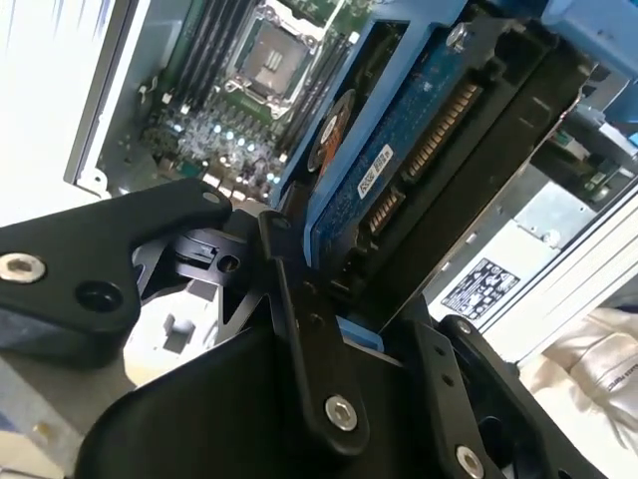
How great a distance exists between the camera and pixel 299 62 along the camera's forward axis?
1.337ft

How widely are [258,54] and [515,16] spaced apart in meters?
0.367

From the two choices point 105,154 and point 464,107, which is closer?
point 464,107

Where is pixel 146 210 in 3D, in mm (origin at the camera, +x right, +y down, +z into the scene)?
(-39, -7, 87)

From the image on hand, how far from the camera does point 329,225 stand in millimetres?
117

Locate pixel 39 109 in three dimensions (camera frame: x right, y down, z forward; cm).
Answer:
(-20.9, -9.9, 29.0)

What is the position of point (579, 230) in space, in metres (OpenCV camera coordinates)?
(0.235, -0.012, 0.353)

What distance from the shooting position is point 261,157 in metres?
0.458

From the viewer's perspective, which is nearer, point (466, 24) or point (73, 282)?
point (73, 282)

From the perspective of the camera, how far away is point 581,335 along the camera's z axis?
0.891 metres

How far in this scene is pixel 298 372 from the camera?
0.067 m

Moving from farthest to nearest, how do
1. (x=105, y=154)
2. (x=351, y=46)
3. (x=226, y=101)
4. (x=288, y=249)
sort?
(x=226, y=101)
(x=351, y=46)
(x=105, y=154)
(x=288, y=249)

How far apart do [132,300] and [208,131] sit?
0.410 metres

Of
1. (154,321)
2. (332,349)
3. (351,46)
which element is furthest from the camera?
(154,321)

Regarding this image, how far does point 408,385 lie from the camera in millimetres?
87

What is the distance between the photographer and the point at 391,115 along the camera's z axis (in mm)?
108

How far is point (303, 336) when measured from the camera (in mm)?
74

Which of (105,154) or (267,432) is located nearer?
(267,432)

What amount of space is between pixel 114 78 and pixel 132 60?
0.060 ft

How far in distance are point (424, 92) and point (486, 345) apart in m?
0.072

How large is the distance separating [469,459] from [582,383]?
96.3cm

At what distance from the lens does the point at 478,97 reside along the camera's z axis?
0.271 feet
